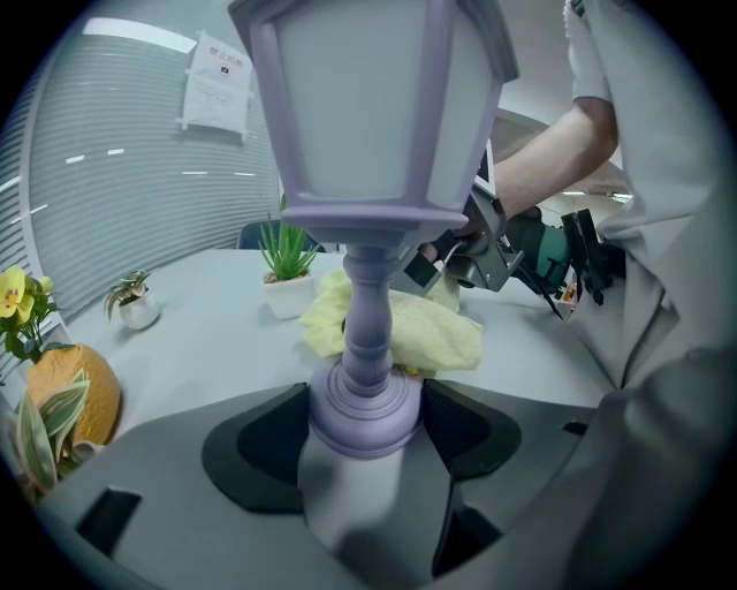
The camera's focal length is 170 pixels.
farther from viewpoint the spot at (266, 202) vs the spot at (323, 263) = The spot at (266, 202).
true distance the pale purple lantern-shaped lamp seen at (372, 173) to the yellow cloth seen at (403, 325) = 77mm.
camera-to-yellow cloth seen at (403, 325) distance = 93mm.
the spot at (392, 373) range from camera = 99mm.
